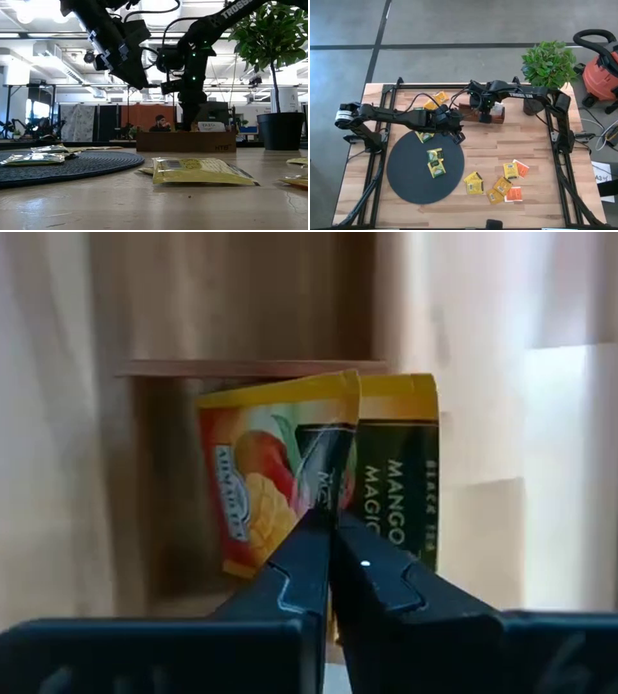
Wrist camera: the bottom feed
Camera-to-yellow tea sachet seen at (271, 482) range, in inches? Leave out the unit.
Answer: 4.8
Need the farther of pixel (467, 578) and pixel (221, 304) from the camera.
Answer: pixel (467, 578)
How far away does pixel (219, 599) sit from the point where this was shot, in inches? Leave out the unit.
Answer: 6.5
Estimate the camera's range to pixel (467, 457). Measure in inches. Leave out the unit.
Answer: 7.0
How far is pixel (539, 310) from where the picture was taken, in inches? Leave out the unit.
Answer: 6.9
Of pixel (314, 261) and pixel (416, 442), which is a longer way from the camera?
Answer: pixel (314, 261)
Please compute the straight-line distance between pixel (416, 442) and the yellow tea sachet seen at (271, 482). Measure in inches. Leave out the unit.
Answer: 1.7
